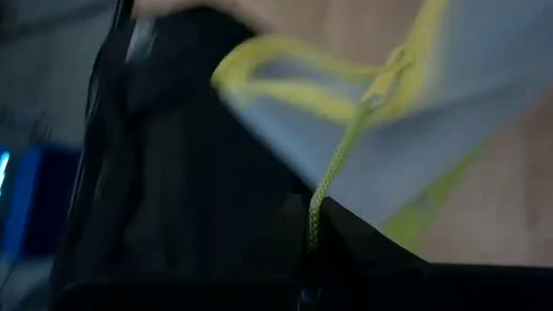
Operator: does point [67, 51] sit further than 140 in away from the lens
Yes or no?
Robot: no
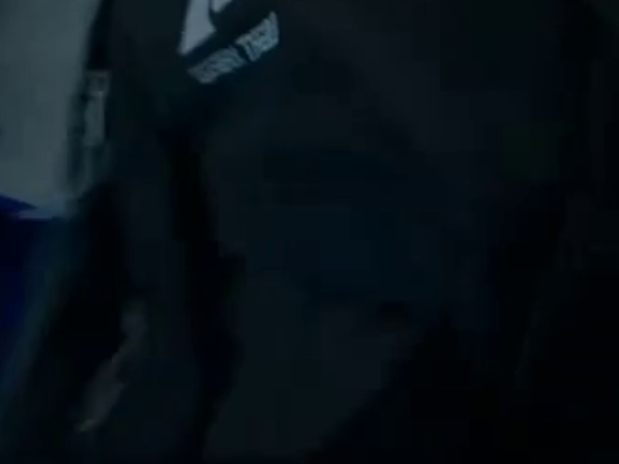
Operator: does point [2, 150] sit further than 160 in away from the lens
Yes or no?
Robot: no
